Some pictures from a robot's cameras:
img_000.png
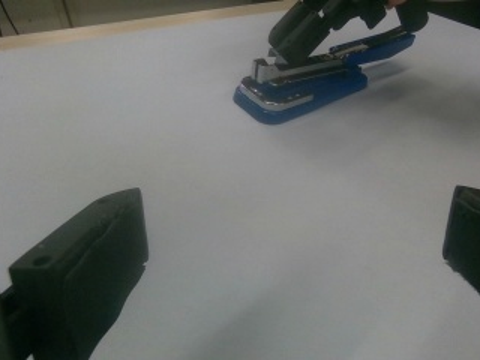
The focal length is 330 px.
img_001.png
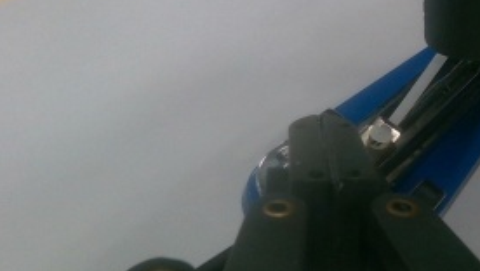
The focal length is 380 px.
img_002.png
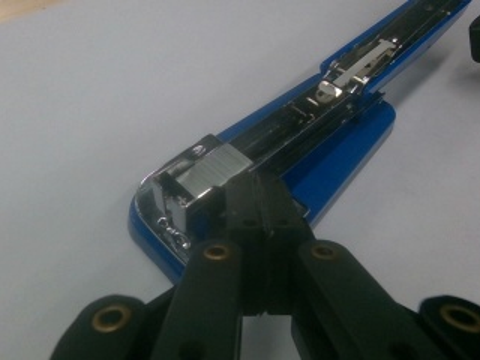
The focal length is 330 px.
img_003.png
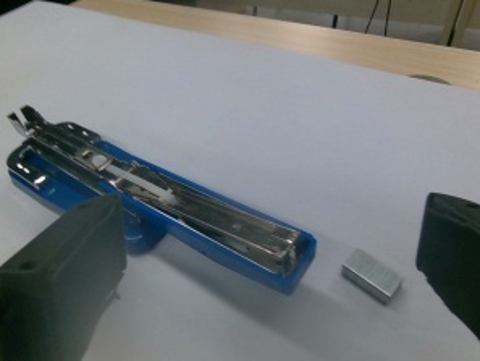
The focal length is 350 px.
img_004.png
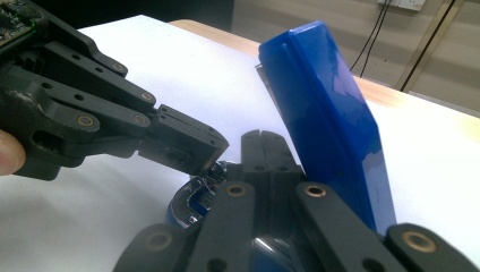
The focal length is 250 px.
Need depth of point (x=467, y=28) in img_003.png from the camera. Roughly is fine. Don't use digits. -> one hundred eighteen centimetres
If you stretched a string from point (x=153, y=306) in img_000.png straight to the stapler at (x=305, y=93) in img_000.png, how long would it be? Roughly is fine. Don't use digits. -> twenty centimetres
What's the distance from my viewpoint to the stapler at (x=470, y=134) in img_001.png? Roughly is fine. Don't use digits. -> fourteen centimetres
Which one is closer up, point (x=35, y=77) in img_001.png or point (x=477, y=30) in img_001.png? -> point (x=477, y=30) in img_001.png
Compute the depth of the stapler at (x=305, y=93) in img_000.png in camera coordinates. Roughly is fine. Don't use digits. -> twenty-seven centimetres
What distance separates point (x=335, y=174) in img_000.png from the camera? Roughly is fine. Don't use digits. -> twenty-two centimetres
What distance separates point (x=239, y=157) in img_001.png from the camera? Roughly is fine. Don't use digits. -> fifteen centimetres
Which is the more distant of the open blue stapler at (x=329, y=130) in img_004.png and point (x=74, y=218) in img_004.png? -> point (x=74, y=218) in img_004.png
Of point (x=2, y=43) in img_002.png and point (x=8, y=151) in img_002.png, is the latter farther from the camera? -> nope
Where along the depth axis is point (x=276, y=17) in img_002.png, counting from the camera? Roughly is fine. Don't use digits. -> twenty-three centimetres
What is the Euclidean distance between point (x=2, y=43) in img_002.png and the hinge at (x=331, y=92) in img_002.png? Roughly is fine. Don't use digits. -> twenty centimetres
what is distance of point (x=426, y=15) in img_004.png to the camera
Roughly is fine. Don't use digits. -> one hundred three centimetres
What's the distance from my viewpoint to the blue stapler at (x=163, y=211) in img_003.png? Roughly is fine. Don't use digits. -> sixteen centimetres
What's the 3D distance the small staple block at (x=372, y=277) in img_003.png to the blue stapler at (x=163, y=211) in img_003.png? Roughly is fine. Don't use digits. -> ten centimetres
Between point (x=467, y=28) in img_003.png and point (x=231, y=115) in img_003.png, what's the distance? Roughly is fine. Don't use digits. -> one hundred twenty-eight centimetres
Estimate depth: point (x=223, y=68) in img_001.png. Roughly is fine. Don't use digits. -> eighteen centimetres
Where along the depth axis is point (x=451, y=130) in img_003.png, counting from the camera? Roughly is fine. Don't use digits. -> twenty-two centimetres
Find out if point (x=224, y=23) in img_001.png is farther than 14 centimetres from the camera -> yep
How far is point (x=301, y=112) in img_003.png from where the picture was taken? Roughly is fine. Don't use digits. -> twenty-six centimetres
